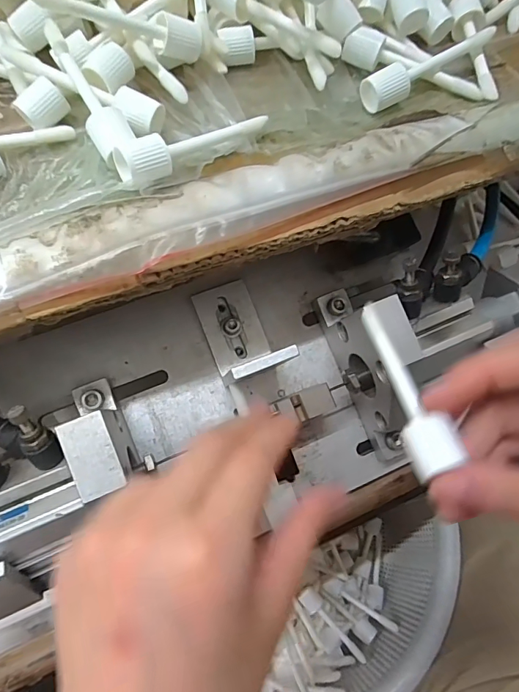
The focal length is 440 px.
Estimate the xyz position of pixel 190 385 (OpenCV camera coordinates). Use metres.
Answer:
(-0.043, 0.025, 0.271)

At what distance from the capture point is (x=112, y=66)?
0.697ft

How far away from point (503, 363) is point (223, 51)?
0.706 ft

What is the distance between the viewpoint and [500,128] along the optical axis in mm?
219

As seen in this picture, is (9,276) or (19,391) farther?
(19,391)

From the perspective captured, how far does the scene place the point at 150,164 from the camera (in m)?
0.192

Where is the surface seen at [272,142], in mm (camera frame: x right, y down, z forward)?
(7, -106, 229)

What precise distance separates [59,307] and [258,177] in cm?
10.4

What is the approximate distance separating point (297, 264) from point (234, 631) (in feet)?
0.721

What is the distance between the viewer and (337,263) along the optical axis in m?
0.296

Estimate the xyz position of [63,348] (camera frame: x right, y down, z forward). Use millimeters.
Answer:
(-119, 2, 266)

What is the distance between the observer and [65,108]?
221 millimetres

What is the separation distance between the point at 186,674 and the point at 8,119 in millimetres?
259

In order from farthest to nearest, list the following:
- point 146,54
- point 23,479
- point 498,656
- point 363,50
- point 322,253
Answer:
1. point 498,656
2. point 322,253
3. point 363,50
4. point 146,54
5. point 23,479

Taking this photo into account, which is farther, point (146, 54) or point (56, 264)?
point (146, 54)

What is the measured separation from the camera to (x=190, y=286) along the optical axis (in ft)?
0.915

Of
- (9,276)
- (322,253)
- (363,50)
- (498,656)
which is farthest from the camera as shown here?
(498,656)

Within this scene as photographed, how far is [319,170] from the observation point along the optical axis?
0.200 m

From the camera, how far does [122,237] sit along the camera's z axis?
0.182 metres

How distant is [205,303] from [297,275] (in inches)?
2.58

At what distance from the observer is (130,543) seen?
0.131 metres

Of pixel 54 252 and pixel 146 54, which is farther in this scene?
pixel 146 54

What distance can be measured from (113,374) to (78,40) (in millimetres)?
178
